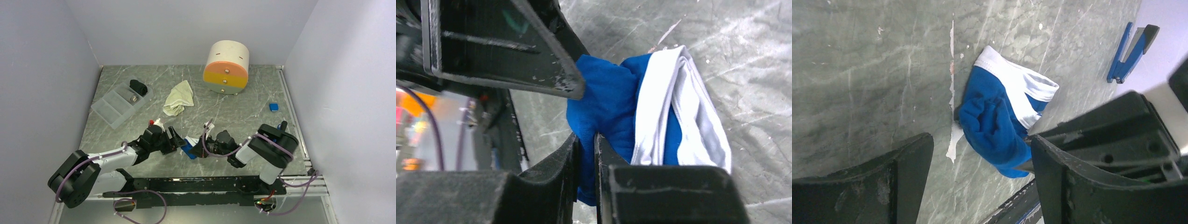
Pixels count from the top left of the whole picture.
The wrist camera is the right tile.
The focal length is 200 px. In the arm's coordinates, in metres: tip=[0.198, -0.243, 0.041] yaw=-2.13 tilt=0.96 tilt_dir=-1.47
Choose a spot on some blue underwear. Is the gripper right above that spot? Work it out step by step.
Blue underwear: at (998, 121)
Spot straight below the gripper: (969, 131)
Gap right in the image ≈ 0.018 m
Gap up in the image ≈ 0.007 m
Image right, in the arm's axes = (cos(yaw), sin(yaw)) = (cos(-2.13), sin(-2.13)) = (-0.531, -0.848)
Image up, in the arm's axes = (-sin(yaw), cos(yaw)) = (0.848, -0.531)
Move = gap right * image right + gap up * image up = 0.018 * (-0.531, -0.848) + 0.007 * (0.848, -0.531) = (-0.004, -0.019) m
Target = tip + move = (0.198, -0.243) + (-0.004, -0.019) = (0.194, -0.262) m
Length of the move = sqrt((-0.004)^2 + (-0.019)^2) = 0.019 m
Lined up (within 0.02 m)? 0.019 < 0.02, so yes
